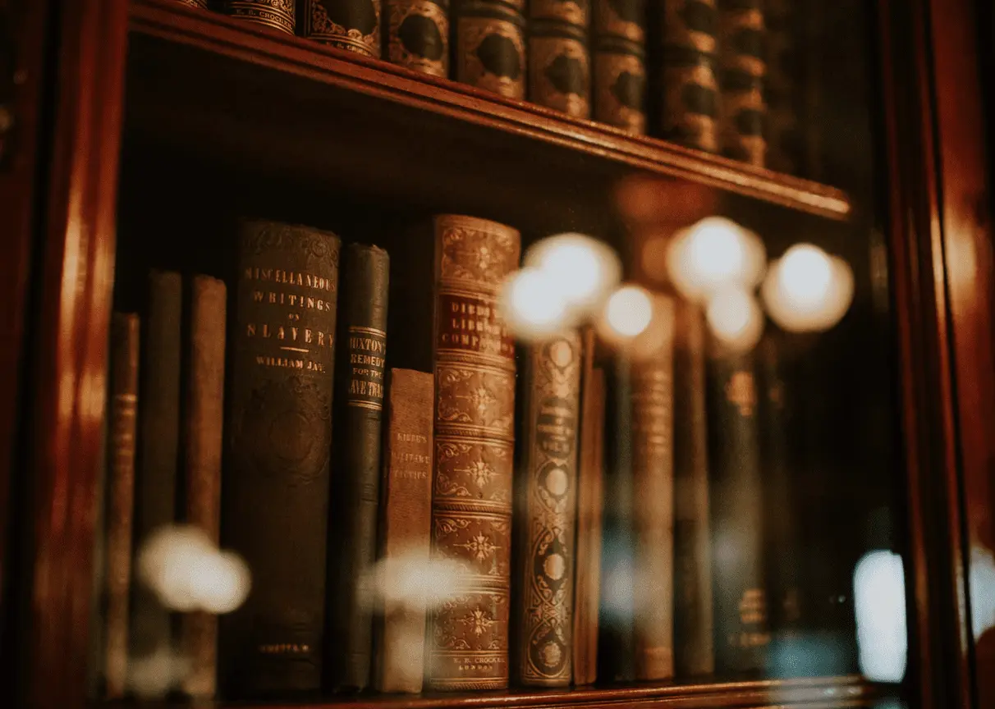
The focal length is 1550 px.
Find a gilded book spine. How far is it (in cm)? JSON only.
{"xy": [470, 454], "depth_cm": 71.0}
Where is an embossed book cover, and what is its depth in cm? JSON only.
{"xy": [278, 455], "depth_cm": 65.8}
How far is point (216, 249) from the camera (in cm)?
66.7
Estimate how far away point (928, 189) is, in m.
0.784
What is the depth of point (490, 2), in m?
0.738
